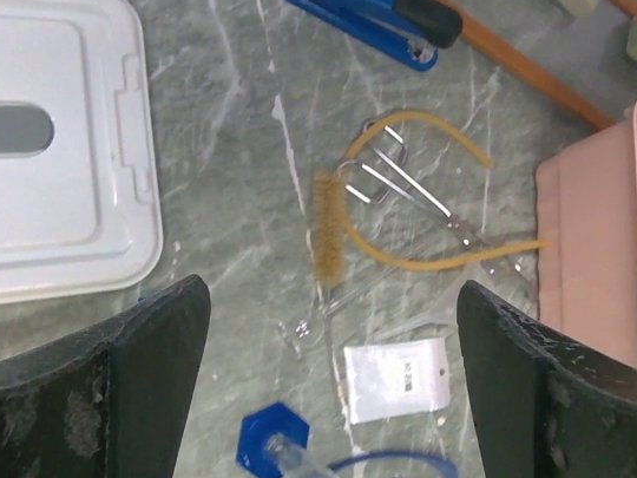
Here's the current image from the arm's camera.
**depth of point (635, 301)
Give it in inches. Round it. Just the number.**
14

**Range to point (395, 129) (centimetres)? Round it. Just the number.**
45

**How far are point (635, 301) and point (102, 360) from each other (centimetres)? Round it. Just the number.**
38

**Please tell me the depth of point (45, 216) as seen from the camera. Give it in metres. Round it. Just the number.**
0.34

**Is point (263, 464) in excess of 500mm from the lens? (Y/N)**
N

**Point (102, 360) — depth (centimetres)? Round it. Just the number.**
9

